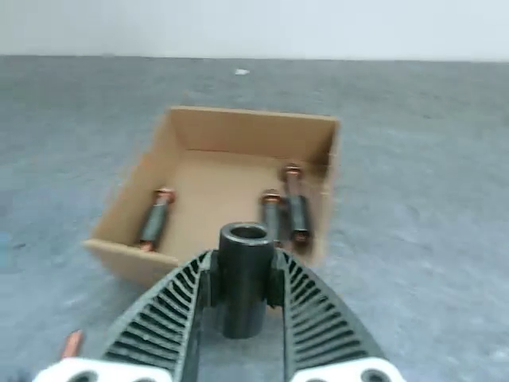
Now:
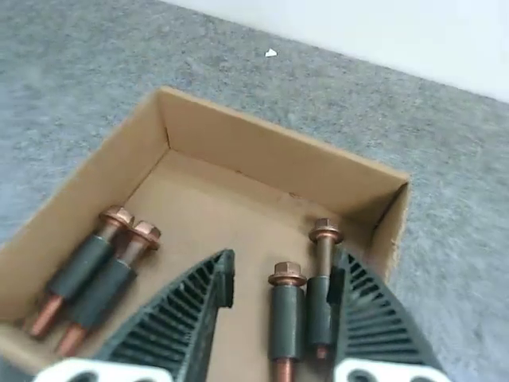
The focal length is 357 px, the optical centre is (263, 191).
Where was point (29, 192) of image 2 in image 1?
[105, 196]
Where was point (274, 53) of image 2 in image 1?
[245, 71]
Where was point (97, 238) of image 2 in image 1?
[156, 206]
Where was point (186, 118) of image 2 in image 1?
[191, 124]
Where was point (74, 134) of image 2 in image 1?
[122, 156]
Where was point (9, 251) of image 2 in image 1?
[111, 211]
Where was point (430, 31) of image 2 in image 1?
[344, 26]
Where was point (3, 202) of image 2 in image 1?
[91, 205]
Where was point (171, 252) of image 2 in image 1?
[201, 206]
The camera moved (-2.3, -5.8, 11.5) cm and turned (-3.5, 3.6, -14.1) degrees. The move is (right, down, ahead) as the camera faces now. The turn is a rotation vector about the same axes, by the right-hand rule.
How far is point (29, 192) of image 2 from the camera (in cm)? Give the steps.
Match in image 1: (105, 196)
Lens distortion: small
Corrected for the turn = (105, 196) rotated by (3.5, -3.6, 14.1) degrees = (83, 131)
Disparity in y = 131 - 192 = -61 px
Pixels from centre = 131 - 191 = -60 px
Depth = (focal length · move down - pixels from centre · move ahead) / disparity = (357 · (-5.8) - (-60) · 11.5) / (-61) = (-2070.6 - (-690)) / (-61) = -1380.6 / (-61) = 22.6 cm
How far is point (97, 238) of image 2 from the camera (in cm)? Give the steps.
Match in image 1: (156, 206)
Lens distortion: small
Corrected for the turn = (156, 206) rotated by (3.5, -3.6, 14.1) degrees = (133, 155)
Disparity in y = 155 - 238 = -83 px
Pixels from centre = 155 - 191 = -36 px
Depth = (focal length · move down - pixels from centre · move ahead) / disparity = (357 · (-5.8) - (-36) · 11.5) / (-83) = (-2070.6 - (-414)) / (-83) = -1656.6 / (-83) = 20.0 cm
